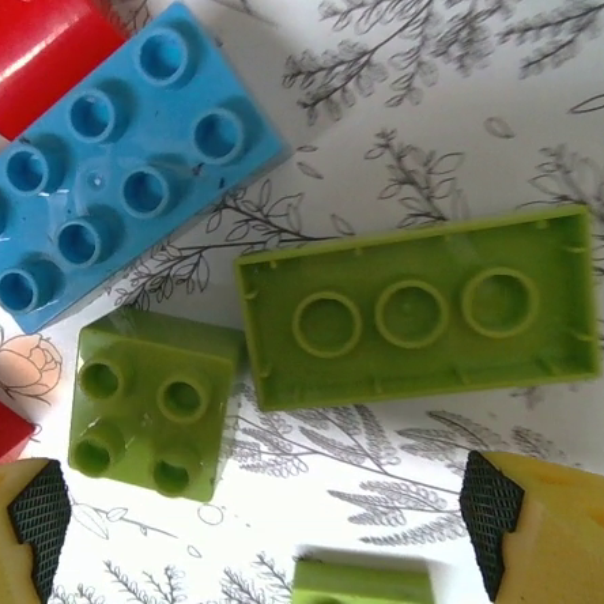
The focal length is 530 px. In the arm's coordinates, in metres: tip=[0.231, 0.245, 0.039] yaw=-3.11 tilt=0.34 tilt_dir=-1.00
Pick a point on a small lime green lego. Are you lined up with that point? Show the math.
Small lime green lego: at (153, 407)
Where the gripper would land: (285, 415)
Gap right in the image ≈ -0.023 m
Gap up in the image ≈ 0.010 m
Image right, in the arm's axes = (cos(yaw), sin(yaw)) = (cos(-3.11), sin(-3.11)) = (-1.000, -0.032)
Image up, in the arm's axes = (-sin(yaw), cos(yaw)) = (0.032, -1.000)
Move = gap right · image right + gap up · image up = -0.023 · (-1.000, -0.032) + 0.010 · (0.032, -1.000) = (0.023, -0.009) m
New position = tip + move = (0.231, 0.245) + (0.023, -0.009) = (0.254, 0.236) m
Distance to move = √(0.023² + (-0.009)²) = 0.025 m
Lined up (within 0.02 m)? 0.025 ≥ 0.02, so no
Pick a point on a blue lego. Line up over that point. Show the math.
Blue lego: at (112, 170)
Where the gripper would land: (285, 415)
Gap right in the image ≈ -0.028 m
Gap up in the image ≈ 0.055 m
Image right, in the arm's axes = (cos(yaw), sin(yaw)) = (cos(-3.11), sin(-3.11)) = (-1.000, -0.032)
Image up, in the arm's axes = (-sin(yaw), cos(yaw)) = (0.032, -1.000)
Move = gap right · image right + gap up · image up = -0.028 · (-1.000, -0.032) + 0.055 · (0.032, -1.000) = (0.030, -0.054) m
New position = tip + move = (0.231, 0.245) + (0.030, -0.054) = (0.261, 0.191) m
Distance to move = √(0.030² + (-0.054)²) = 0.062 m
Lined up before the move (within 0.02 m)? 0.062 ≥ 0.02, so no
